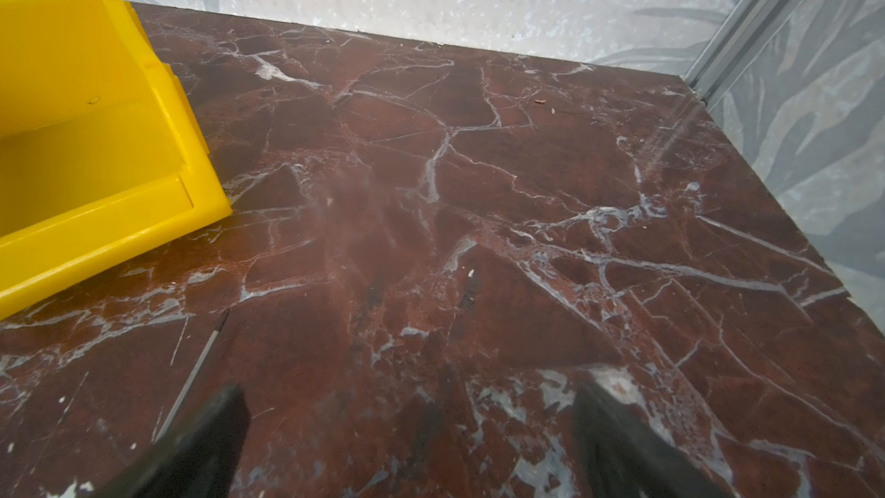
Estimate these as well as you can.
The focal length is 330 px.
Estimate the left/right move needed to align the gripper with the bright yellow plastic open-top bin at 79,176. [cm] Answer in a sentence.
The side-to-side move that centers the gripper on the bright yellow plastic open-top bin at 79,176 is 22cm left.

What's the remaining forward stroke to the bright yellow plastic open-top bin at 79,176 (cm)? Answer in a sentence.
Ignoring sideways offset, the bright yellow plastic open-top bin at 79,176 is ahead of the fingertips along the approach axis by 14cm.

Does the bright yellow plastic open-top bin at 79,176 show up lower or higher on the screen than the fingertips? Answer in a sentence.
In the picture, the bright yellow plastic open-top bin at 79,176 appears higher than the fingertips.

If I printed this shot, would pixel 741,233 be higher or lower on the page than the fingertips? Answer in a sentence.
In the shot, pixel 741,233 appears higher than the fingertips.

